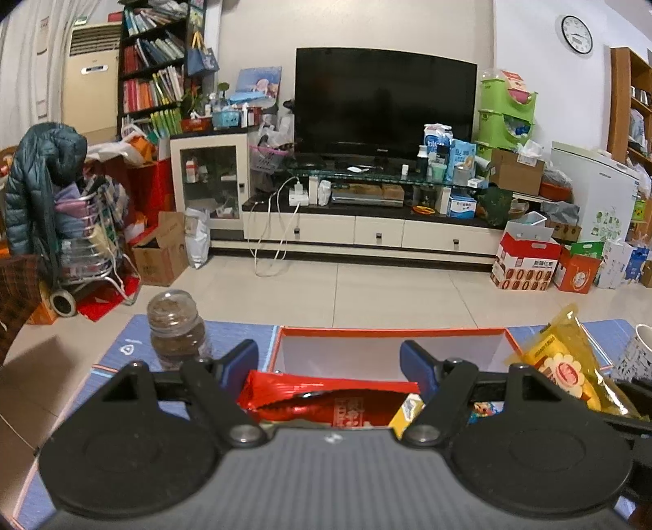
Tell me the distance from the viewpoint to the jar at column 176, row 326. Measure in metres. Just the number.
0.32
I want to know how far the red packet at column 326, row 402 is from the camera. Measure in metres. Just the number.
0.13
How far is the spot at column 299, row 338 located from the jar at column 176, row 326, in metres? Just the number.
0.15
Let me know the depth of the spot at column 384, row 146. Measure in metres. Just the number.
1.58
